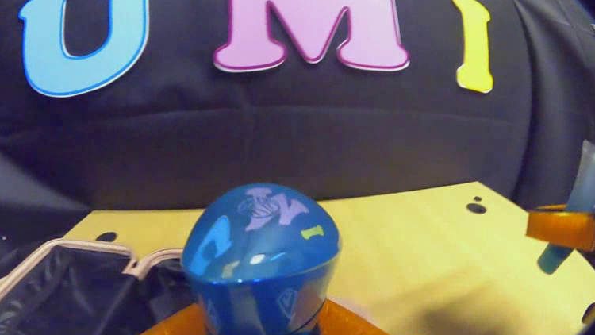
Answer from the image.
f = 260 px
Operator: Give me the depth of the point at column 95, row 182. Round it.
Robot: Maybe 45 cm.
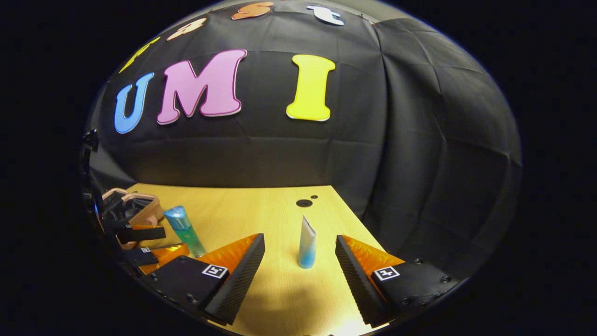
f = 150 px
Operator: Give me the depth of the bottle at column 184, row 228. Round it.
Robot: Maybe 17 cm.
